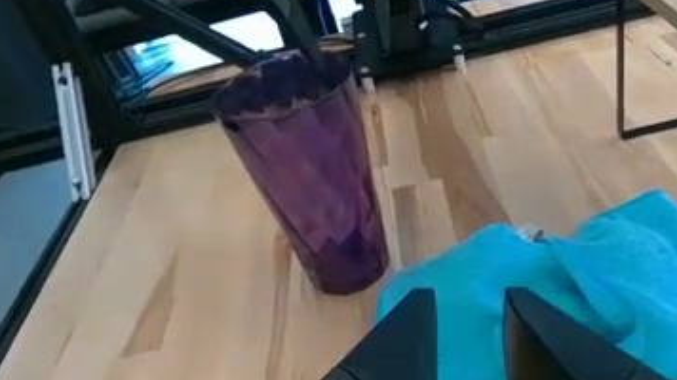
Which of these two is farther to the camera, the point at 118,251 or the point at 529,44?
the point at 529,44

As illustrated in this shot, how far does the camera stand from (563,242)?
349mm

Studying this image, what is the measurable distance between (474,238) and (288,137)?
124 millimetres

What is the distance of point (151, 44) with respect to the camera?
39.54 inches

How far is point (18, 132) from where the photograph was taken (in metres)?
0.829

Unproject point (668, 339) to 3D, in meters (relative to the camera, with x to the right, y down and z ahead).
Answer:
(0.174, 0.079, 0.303)

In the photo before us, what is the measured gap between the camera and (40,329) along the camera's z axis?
515 mm

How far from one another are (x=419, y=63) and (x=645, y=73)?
242 mm

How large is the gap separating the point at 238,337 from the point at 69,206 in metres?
0.318

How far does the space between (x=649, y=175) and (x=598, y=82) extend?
0.165 meters

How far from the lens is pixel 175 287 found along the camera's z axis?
1.681ft

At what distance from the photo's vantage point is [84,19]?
1.022 metres

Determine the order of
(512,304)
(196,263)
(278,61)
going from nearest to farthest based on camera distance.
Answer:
(512,304) → (278,61) → (196,263)

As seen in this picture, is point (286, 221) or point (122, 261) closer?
point (286, 221)

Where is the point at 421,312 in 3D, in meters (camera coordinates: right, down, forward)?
(0.013, 0.019, 0.092)

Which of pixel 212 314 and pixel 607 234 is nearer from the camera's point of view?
pixel 607 234

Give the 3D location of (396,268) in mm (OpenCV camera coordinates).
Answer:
(44, 59, 457)

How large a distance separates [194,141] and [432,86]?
0.273 metres

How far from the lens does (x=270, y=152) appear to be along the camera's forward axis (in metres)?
0.374

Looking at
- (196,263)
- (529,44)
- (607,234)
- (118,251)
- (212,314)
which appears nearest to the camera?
(607,234)

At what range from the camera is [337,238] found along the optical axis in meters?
0.418

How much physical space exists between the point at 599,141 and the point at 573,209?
0.096m

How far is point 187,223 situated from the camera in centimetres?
58.3
